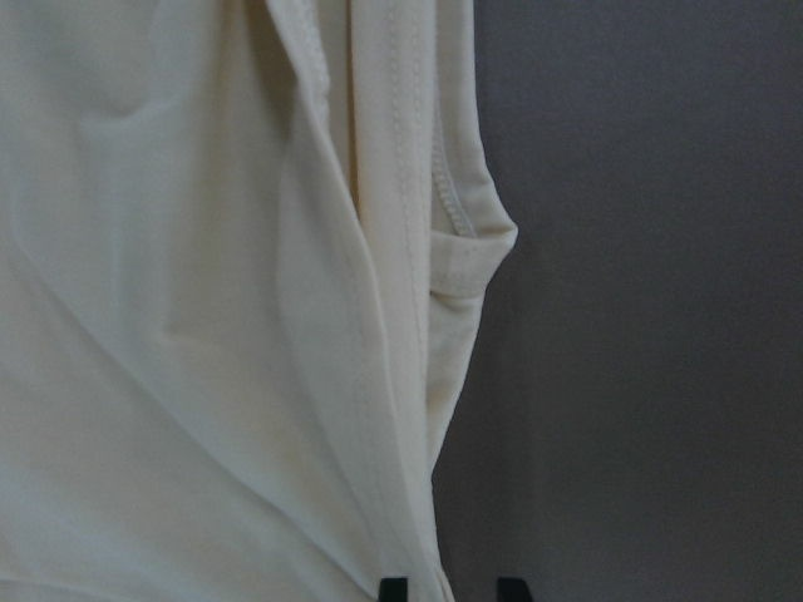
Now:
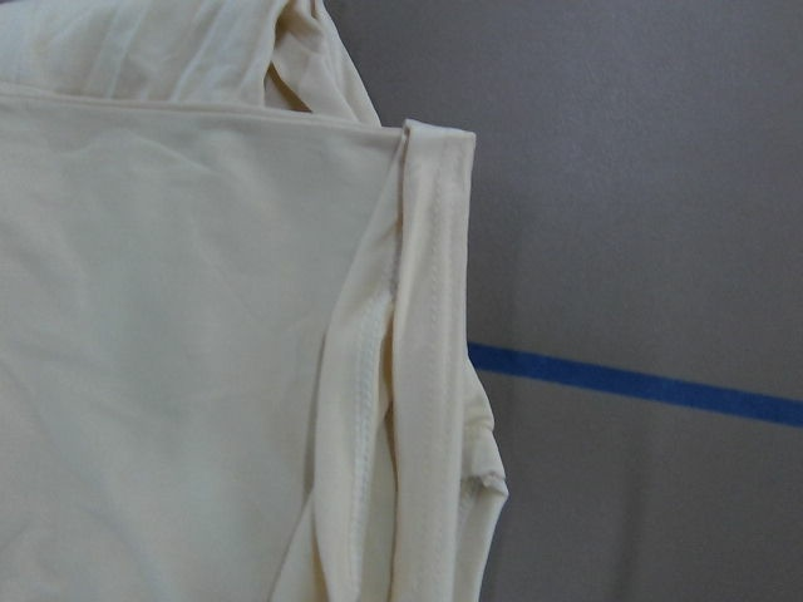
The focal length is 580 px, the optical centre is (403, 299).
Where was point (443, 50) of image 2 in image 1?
out of view
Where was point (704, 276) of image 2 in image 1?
out of view
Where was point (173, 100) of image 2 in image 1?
out of view
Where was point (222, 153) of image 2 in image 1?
out of view
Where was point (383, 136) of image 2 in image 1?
out of view
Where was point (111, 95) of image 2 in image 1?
out of view
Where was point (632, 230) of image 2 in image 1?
out of view
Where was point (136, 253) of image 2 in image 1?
out of view
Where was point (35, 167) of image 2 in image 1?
out of view
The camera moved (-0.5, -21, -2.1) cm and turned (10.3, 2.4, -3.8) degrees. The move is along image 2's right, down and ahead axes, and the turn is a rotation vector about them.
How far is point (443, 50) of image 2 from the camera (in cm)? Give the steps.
In image 1: out of view, so can't triangulate
Estimated depth: about 24.8 cm
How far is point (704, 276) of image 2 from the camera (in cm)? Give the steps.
In image 1: out of view, so can't triangulate
Estimated depth: about 23.3 cm
